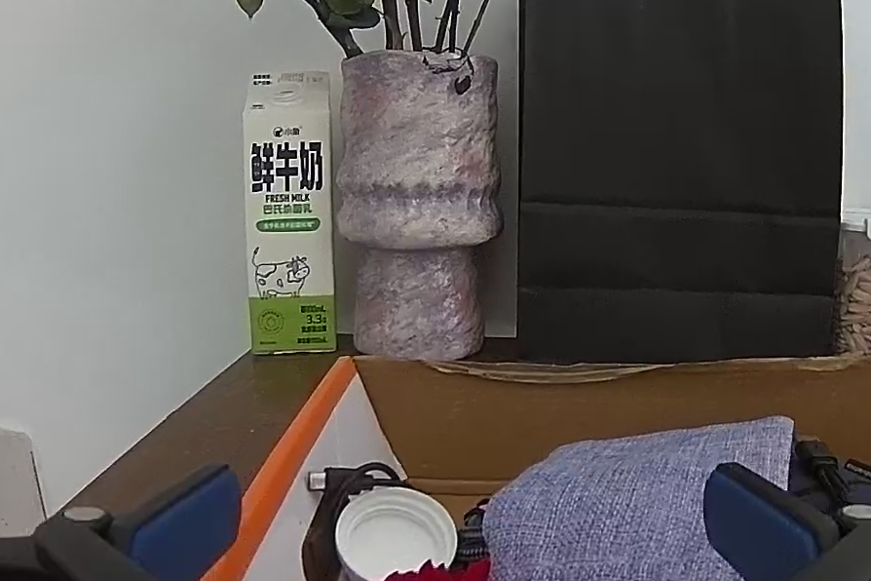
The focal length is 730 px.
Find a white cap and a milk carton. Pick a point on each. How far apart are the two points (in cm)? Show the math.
White cap: pixel (395, 538), depth ≈ 23.6 cm
Milk carton: pixel (289, 221), depth ≈ 57.2 cm
Offset across the image ≈ 18.4 cm
Depth offset = 57.2 - 23.6 = 33.6 cm
Distance = sqrt(offset across the image^2 + depth offset^2) = sqrt(18.4^2 + 33.6^2) = 38.3 cm
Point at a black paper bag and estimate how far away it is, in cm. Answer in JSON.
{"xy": [679, 164], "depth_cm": 52.7}
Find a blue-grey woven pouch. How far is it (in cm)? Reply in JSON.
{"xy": [626, 544], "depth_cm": 19.5}
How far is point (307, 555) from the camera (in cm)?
21.3
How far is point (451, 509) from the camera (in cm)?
33.6
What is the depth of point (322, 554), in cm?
22.8
